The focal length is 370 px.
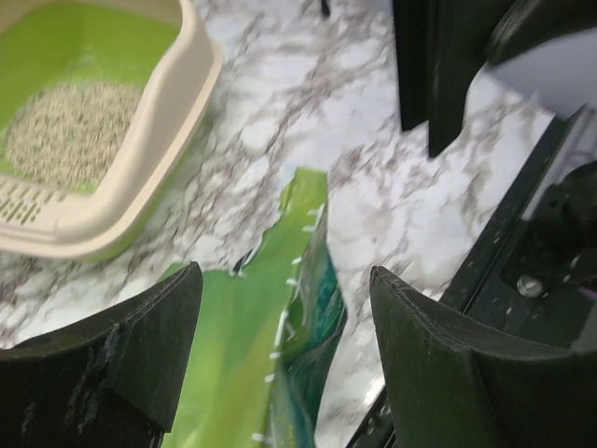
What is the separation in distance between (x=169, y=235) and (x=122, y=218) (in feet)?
0.293

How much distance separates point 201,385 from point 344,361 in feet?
0.740

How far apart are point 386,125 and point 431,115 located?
0.455 m

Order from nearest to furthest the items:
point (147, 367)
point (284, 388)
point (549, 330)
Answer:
point (147, 367) < point (284, 388) < point (549, 330)

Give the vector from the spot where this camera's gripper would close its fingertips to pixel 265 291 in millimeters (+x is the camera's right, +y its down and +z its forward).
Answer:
(-17, 22, 88)

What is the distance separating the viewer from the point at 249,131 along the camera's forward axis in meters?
0.533

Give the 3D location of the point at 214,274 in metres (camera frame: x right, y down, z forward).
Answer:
(-0.060, 0.032, 0.253)

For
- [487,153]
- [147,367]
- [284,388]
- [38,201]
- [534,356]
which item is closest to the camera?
[534,356]

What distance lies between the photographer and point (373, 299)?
147mm

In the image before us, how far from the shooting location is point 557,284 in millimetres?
472

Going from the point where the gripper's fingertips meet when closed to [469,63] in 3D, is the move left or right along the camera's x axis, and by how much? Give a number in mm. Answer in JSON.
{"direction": "right", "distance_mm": 65}

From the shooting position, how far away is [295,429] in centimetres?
23.9

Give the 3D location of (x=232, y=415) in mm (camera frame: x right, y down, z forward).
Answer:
(-38, 103, 200)

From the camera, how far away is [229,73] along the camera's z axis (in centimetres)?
58.2

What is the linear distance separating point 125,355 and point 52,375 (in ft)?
0.082

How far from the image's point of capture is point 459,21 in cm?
11.2

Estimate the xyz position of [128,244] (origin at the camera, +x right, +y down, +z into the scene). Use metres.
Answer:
(-0.200, 0.018, 0.420)

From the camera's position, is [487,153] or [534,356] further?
[487,153]

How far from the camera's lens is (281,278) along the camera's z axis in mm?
241

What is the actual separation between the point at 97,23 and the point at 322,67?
0.343 metres

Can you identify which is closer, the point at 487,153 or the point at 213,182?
the point at 213,182

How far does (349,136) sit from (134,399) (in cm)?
50.8

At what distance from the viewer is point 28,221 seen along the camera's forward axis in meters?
0.337

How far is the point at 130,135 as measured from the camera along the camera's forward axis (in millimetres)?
361

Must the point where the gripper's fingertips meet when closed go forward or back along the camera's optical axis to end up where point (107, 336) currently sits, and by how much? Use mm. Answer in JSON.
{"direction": "back", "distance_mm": 70}

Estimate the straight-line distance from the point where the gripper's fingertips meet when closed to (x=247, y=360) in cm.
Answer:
9.1

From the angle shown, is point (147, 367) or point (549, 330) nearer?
point (147, 367)
